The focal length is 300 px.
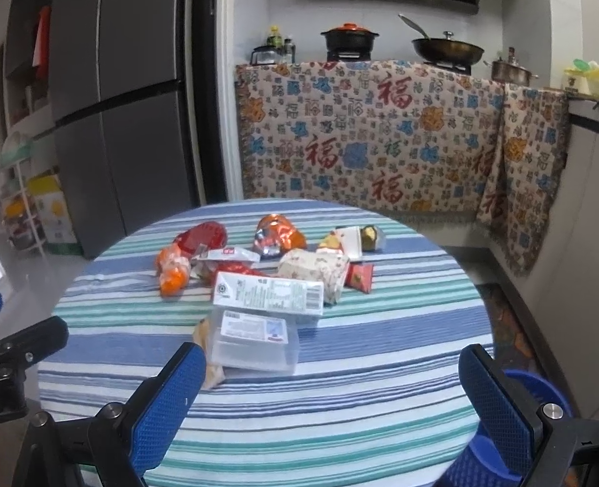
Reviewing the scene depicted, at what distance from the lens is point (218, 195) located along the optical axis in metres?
1.11

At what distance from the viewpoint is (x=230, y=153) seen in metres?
1.04

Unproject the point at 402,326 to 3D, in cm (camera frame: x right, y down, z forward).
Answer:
(12.0, 9.8, 33.2)

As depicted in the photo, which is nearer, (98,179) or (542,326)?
(542,326)

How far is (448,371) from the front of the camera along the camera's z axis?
0.26 m

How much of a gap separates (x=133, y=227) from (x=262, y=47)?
974 millimetres

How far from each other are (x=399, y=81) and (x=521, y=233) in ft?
2.15

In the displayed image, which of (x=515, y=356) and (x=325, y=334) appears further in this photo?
(x=515, y=356)

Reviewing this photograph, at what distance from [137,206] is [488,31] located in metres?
2.00

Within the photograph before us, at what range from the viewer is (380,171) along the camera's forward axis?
1.03 m

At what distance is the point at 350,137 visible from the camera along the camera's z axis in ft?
3.26

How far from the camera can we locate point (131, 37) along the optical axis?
84.2 centimetres

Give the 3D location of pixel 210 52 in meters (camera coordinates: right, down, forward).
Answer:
(-0.318, -0.649, 0.843)

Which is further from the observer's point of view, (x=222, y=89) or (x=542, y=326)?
(x=222, y=89)

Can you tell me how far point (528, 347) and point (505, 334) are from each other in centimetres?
10.3

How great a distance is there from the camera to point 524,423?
0.05 m

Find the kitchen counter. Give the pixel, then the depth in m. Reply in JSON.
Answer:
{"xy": [372, 142], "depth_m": 0.986}

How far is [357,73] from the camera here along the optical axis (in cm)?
87.5
